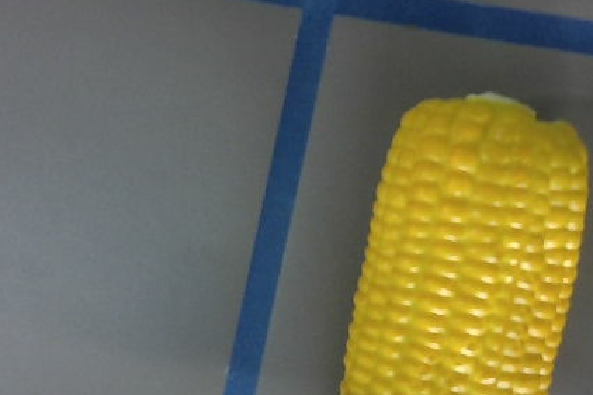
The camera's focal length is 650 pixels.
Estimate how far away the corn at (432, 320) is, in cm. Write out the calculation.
True size: about 5.0 cm
Edges: (353, 304), (558, 347)
Size in pixels = sqrt((558 - 353)^2 + (347 - 304)^2) = 209 px
Distance = focal length * true size / size in pixels = 650 * 5.0 / 209 = 15.6 cm
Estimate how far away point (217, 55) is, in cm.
19.9
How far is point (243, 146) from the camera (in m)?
0.198
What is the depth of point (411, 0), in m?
0.191
